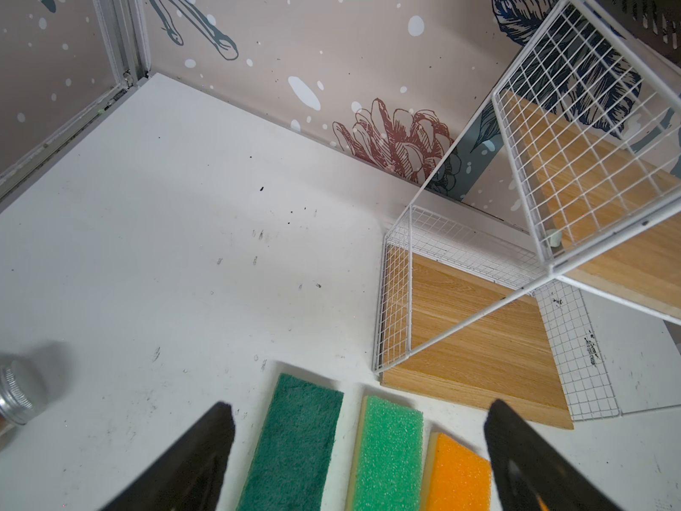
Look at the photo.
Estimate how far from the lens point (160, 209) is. About 14.2 in
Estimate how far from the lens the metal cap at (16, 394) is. About 8.4 in
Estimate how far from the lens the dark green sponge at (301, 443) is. About 10.6 in
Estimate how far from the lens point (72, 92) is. About 16.5 in
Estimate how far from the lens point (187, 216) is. About 14.4 in
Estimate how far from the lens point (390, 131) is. About 20.5 in
